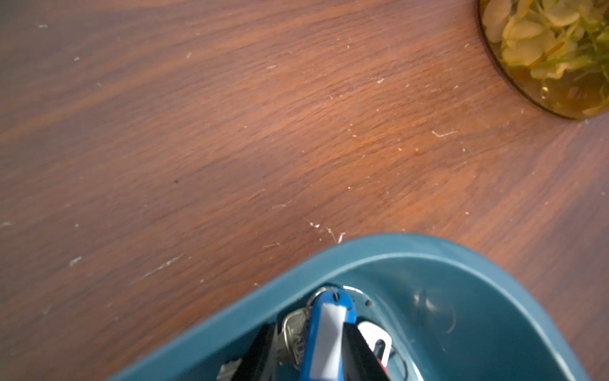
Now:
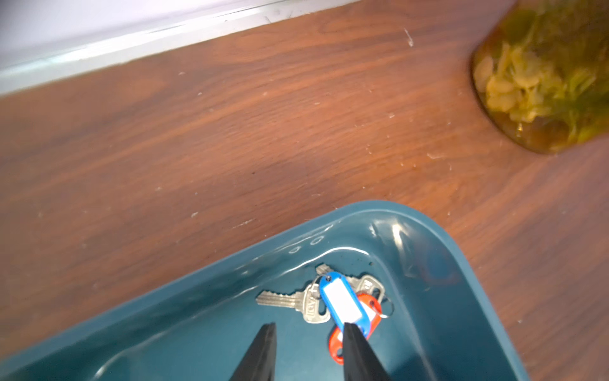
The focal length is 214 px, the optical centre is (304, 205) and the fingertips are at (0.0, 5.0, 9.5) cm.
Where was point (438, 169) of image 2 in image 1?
[448, 151]
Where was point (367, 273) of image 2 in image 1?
[364, 319]
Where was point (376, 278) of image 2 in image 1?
[377, 324]
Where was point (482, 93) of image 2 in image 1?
[496, 43]
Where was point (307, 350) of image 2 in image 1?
out of view
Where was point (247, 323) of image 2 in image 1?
out of view
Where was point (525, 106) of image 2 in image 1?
[555, 55]
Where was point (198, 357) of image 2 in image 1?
out of view
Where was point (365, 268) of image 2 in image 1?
[361, 311]
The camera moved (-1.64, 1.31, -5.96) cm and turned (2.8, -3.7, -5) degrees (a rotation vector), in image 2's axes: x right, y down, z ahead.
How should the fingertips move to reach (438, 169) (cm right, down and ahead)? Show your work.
Same point in image 1: (448, 151)
Lens distortion: small
Corrected for the turn = (448, 151) rotated by (-2.8, 3.7, 5) degrees = (471, 173)
Disparity in x = 471 − 438 = 33 px
Pixels from centre = 471 − 304 = 167 px
Depth = (focal length × move right − pixels from centre × move ahead) ÷ disparity = (214 × (-1.64) − 167 × (-5.96)) ÷ 33 = (-350.96 − (-995.32)) ÷ 33 = 644.36 ÷ 33 = 19.5 cm
Right of the camera ≈ 12.2 cm
Down from the camera ≈ -3.1 cm
From the fingertips = (right, down, depth) − fingertips = (12.2, -3.1, 19.5) − (0.0, 5.0, 9.5) = (12.2, -8.1, 10.0) cm
Between the fingers? no
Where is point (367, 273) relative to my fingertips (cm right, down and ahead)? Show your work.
Same point in image 1: (364, 319)
Lens distortion: small
Corrected for the turn = (364, 319) rotated by (-2.8, 3.7, 5) degrees = (370, 341)
Disparity in y = 341 − 273 = 68 px
Pixels from centre = 341 − 205 = 136 px
Depth = (focal length × move down − pixels from centre × move ahead) ÷ disparity = (214 × 1.31 − 136 × (-5.96)) ÷ 68 = (280.34 − (-810.56)) ÷ 68 = 1090.9 ÷ 68 = 16.0 cm
Right of the camera ≈ 4.7 cm
Down from the camera ≈ 4.8 cm
From the fingertips = (right, down, depth) − fingertips = (4.7, 4.8, 16.0) − (0.0, 5.0, 9.5) = (4.7, -0.2, 6.5) cm
Between the fingers? no
